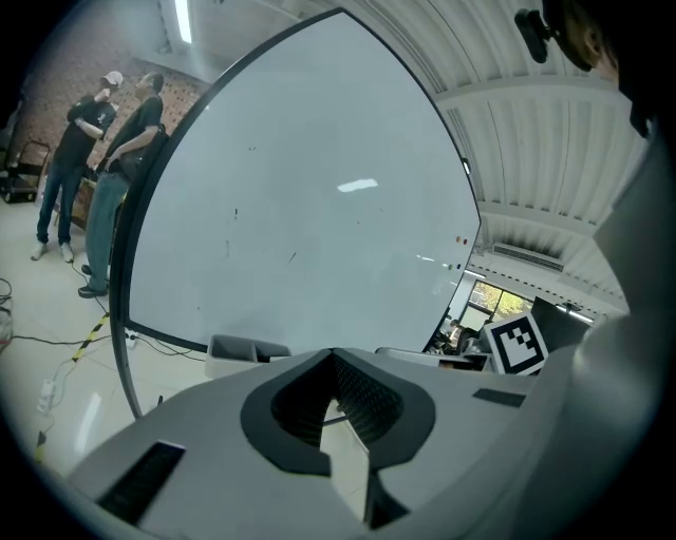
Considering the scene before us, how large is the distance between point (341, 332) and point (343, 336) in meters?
0.020

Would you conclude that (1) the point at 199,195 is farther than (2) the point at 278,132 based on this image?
No

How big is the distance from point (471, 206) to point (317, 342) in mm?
958

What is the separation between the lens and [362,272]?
380 millimetres

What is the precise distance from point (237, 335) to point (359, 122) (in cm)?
50.2

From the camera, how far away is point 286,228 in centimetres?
26.5

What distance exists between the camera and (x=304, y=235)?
0.284 metres

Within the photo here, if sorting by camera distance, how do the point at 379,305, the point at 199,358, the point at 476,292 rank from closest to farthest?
1. the point at 199,358
2. the point at 379,305
3. the point at 476,292

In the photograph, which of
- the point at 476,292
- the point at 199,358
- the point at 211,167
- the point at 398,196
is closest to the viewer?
the point at 211,167

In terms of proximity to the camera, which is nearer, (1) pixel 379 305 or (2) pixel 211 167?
(2) pixel 211 167

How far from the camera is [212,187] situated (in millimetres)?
188

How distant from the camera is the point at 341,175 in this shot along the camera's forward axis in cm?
28.3

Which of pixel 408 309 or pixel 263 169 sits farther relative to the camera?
pixel 408 309

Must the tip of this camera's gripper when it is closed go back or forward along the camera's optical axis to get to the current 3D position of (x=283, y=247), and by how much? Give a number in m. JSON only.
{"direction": "forward", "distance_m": 0.161}

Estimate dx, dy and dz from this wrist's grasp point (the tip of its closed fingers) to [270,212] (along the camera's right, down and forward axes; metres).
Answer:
(-0.116, -0.146, 0.134)

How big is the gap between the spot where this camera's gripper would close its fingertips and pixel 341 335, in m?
0.328

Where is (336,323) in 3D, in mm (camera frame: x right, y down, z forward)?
(-1, 138, 387)

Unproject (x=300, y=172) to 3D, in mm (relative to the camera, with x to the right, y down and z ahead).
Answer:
(-62, -165, 246)

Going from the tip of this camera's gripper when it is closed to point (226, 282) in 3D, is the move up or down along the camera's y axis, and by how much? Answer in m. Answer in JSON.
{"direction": "up", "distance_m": 0.030}

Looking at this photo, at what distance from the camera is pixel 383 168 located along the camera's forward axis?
1.067 feet

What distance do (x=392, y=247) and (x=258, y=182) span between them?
340 millimetres

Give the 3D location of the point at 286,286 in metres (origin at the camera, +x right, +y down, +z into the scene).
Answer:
(-0.095, 0.034, 0.295)

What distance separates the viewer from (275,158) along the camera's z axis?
0.721 feet

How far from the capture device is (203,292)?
0.725ft

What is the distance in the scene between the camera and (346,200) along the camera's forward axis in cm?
30.5

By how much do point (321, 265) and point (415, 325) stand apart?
1.831 ft

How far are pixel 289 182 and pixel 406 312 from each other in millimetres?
553
